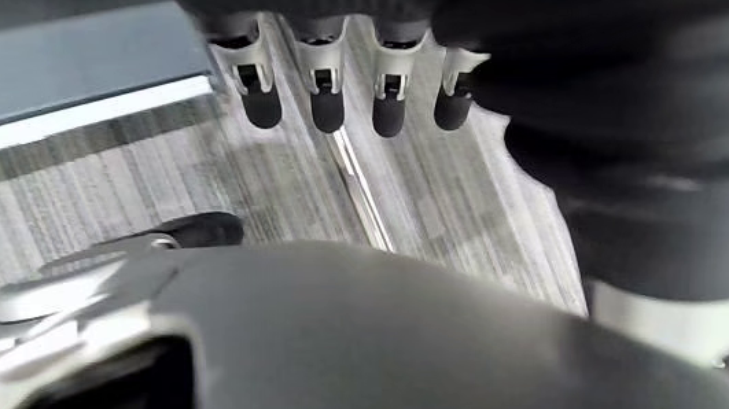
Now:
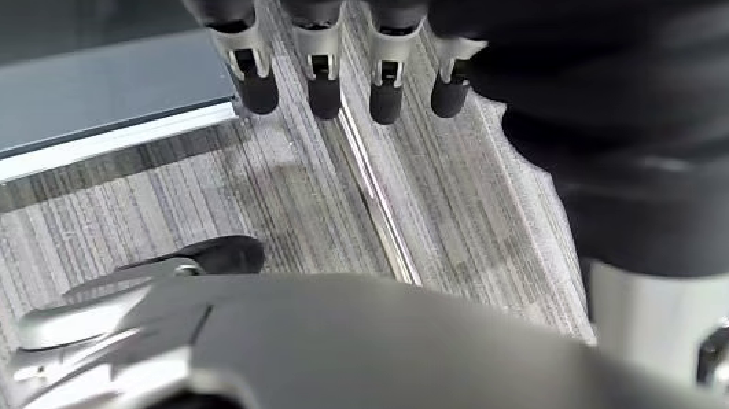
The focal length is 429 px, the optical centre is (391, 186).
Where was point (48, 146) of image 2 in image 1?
[16, 120]
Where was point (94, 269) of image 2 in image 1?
[68, 246]
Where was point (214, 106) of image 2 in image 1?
[189, 79]
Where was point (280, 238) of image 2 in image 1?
[259, 214]
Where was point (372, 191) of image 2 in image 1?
[351, 167]
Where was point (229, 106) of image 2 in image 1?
[205, 80]
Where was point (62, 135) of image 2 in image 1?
[30, 109]
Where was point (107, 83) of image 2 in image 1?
[76, 55]
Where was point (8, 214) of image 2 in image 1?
out of view
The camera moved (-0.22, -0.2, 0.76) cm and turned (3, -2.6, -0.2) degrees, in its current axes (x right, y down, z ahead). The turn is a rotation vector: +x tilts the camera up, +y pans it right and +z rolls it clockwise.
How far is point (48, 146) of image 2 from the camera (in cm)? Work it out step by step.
In image 1: (16, 120)
Lens distortion: small
With the camera's turn undone = (16, 120) rotated by (-3, 2.6, 0.2) degrees = (52, 144)
Disparity in x = 52 - 48 = 4 px, too small to triangulate
Depth ≈ 39.3 cm
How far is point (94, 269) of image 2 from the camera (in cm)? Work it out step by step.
In image 1: (68, 246)
Lens distortion: small
With the camera's turn undone = (68, 246) rotated by (-3, 2.6, 0.2) degrees = (95, 266)
Disparity in y = 266 - 269 = -3 px, too small to triangulate
Depth ≈ 50.7 cm
